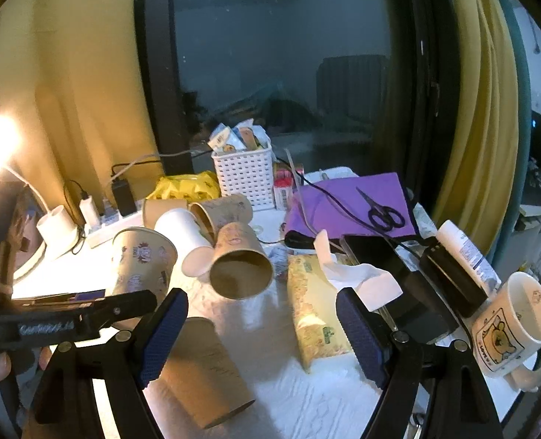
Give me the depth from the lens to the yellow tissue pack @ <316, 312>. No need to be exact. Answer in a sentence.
The camera sees the yellow tissue pack @ <316, 312> at a depth of 18 cm.
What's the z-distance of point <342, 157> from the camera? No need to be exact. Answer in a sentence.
In this image, the depth of point <342, 157> is roughly 75 cm.
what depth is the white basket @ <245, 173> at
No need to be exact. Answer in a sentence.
The white basket @ <245, 173> lies at roughly 38 cm from the camera.
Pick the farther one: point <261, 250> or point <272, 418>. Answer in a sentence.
Between point <261, 250> and point <272, 418>, the more distant from the lens is point <261, 250>.
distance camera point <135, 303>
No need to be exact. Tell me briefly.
The depth of point <135, 303> is 13 cm.
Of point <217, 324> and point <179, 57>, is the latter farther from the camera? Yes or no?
yes
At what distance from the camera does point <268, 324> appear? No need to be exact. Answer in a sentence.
Relative to the camera, point <268, 324> sits at a depth of 23 cm.
